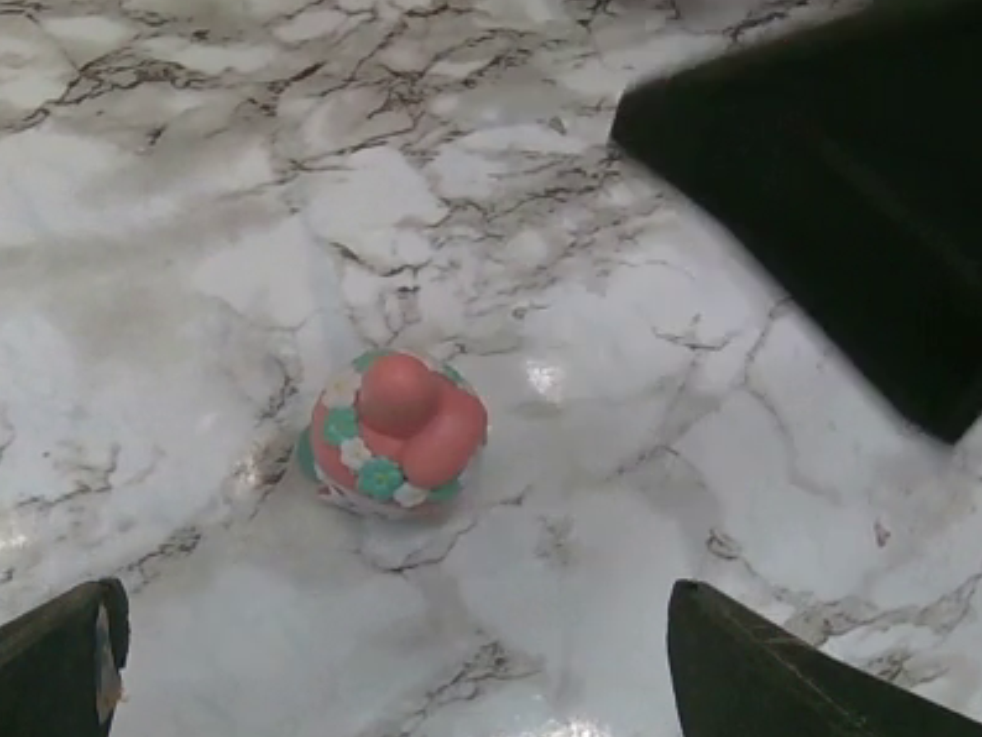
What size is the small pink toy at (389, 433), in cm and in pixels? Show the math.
True size ≈ 3.9 cm
Edges: (319, 398), (465, 471)
Size in the image = sqrt((465 - 319)^2 + (471 - 398)^2) = 163 px
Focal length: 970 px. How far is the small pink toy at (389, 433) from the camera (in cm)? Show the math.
Depth = focal length * true size / size in the image = 970 * 3.9 / 163 = 23.2 cm
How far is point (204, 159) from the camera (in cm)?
28.1
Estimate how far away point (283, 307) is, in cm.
28.2
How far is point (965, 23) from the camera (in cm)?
11.3
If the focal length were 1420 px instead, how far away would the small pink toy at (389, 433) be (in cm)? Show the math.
Depth = focal length * true size / size in the image = 1420 * 3.9 / 163 = 34.0 cm
